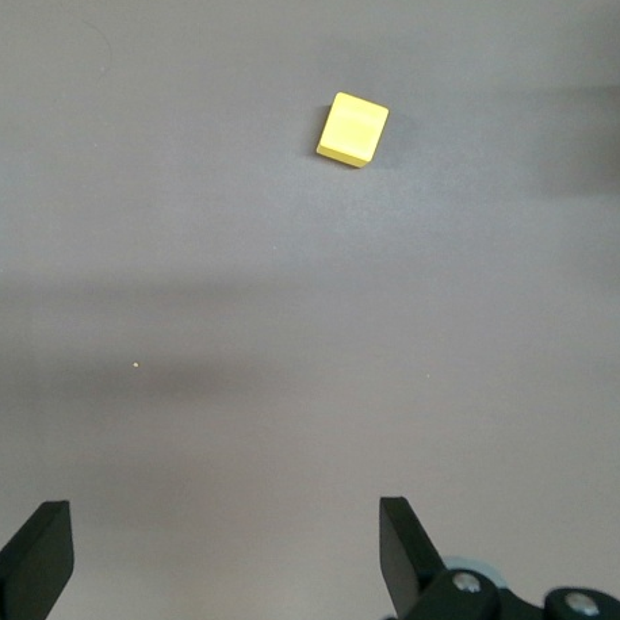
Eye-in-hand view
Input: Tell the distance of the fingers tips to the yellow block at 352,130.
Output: About 40.0 centimetres.
